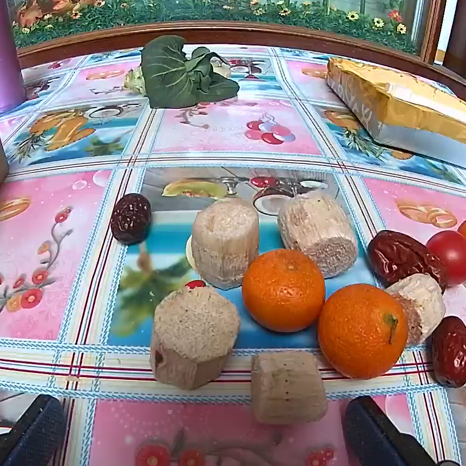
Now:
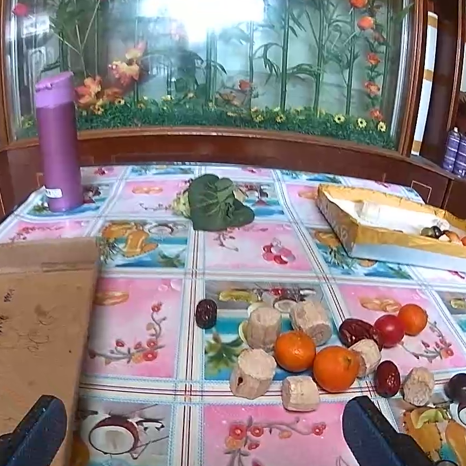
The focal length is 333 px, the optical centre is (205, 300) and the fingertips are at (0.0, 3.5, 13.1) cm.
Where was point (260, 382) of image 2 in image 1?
[197, 364]
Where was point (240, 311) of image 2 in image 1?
[195, 213]
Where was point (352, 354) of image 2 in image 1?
[397, 303]
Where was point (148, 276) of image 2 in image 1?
[66, 171]
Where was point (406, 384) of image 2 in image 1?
out of view
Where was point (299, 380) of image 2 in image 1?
[281, 361]
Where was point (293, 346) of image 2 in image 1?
[277, 283]
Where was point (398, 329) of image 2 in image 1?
[464, 258]
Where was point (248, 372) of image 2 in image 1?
[172, 343]
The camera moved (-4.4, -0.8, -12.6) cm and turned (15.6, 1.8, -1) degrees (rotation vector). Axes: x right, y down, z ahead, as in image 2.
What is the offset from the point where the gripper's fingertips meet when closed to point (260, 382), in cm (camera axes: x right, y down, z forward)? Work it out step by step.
Same point in image 1: (197, 364)
Lens distortion: small
Corrected for the turn = (197, 364) rotated by (-15.6, -1.8, 1) degrees = (183, 466)
Shift in y = 466 - 382 = 84 px
Pixels from centre = 466 - 300 = 166 px
Depth = (focal length × move down - pixels from centre × move ahead) / shift = (333 × (-0.8) - 166 × (-12.6)) / 84 = (-266.4 - (-2091.6)) / 84 = 1825.2 / 84 = 21.7 cm
Right of the camera ≈ 3.7 cm
Down from the camera ≈ 5.5 cm
From the fingertips = (right, down, depth) - fingertips = (3.7, 5.5, 21.7) - (0.0, 3.5, 13.1) = (3.7, 2.0, 8.6) cm
If I closed now, would that point be between the fingertips? no
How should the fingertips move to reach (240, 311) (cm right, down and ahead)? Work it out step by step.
Same point in image 1: (195, 213)
Lens distortion: small
Corrected for the turn = (195, 213) rotated by (-15.6, -1.8, 1) degrees = (186, 305)
Shift in x = 186 - 240 = -54 px
Pixels from centre = 186 - 205 = -19 px
Depth = (focal length × move right - pixels from centre × move ahead) / shift = (333 × (-4.4) - (-19) × (-12.6)) / (-54) = (-1465.2 - 239.4) / (-54) = -1704.6 / (-54) = 31.6 cm
Right of the camera = (x - centre x) × depth / focal length = (240 - 205) × 31.6 / 333 = 3.3 cm
Down from the camera = (y - centre y) × depth / focal length = (311 - 300) × 31.6 / 333 = 1.0 cm
From the fingertips = (right, down, depth) - fingertips = (3.3, 1.0, 31.6) - (0.0, 3.5, 13.1) = (3.3, -2.5, 18.5) cm
If I closed now, would that point be between the fingertips? no
